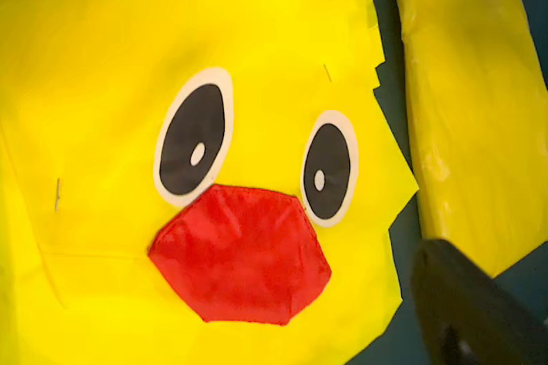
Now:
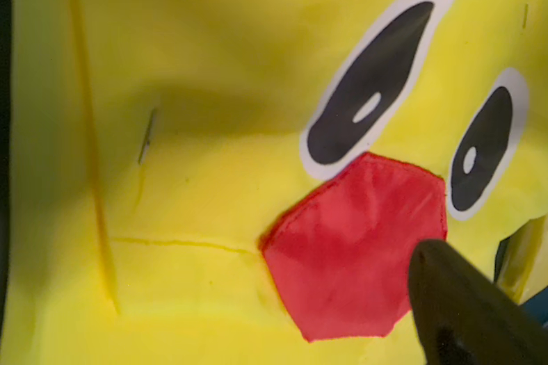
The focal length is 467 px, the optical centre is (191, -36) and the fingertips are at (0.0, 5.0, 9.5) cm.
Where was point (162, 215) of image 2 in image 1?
[75, 239]
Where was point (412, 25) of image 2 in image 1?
[210, 98]
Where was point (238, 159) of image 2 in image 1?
[117, 199]
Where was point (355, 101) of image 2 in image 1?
[185, 151]
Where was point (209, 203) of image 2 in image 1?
[105, 229]
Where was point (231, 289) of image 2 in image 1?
[135, 285]
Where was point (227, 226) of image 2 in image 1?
[121, 242]
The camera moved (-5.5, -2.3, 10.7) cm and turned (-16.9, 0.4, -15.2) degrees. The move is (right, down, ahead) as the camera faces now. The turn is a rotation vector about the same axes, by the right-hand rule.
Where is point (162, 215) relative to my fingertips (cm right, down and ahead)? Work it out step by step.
Match in image 1: (75, 239)
Lens distortion: small
Corrected for the turn = (75, 239) rotated by (16.9, -0.4, 15.2) degrees = (40, 44)
Disparity in y = 44 - 215 = -171 px
Pixels from centre = 44 - (-36) = 80 px
Depth = (focal length * move down - pixels from centre * move ahead) / disparity = (467 * (-2.3) - 80 * 10.7) / (-171) = (-1074.1 - 856) / (-171) = -1930.1 / (-171) = 11.3 cm
Right of the camera ≈ -0.7 cm
Down from the camera ≈ 5.7 cm
From the fingertips = (right, down, depth) - fingertips = (-0.7, 5.7, 11.3) - (0.0, 5.0, 9.5) = (-0.7, 0.7, 1.8) cm
Between the fingers? maybe
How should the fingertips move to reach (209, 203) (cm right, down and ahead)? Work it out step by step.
Match in image 1: (105, 229)
Lens distortion: small
Corrected for the turn = (105, 229) rotated by (16.9, -0.4, 15.2) degrees = (68, 43)
Disparity in y = 43 - 203 = -160 px
Pixels from centre = 43 - (-36) = 79 px
Depth = (focal length * move down - pixels from centre * move ahead) / disparity = (467 * (-2.3) - 79 * 10.7) / (-160) = (-1074.1 - 845.3) / (-160) = -1919.4 / (-160) = 12.0 cm
Right of the camera ≈ 0.5 cm
Down from the camera ≈ 5.7 cm
From the fingertips = (right, down, depth) - fingertips = (0.5, 5.7, 12.0) - (0.0, 5.0, 9.5) = (0.5, 0.7, 2.5) cm
Between the fingers? no
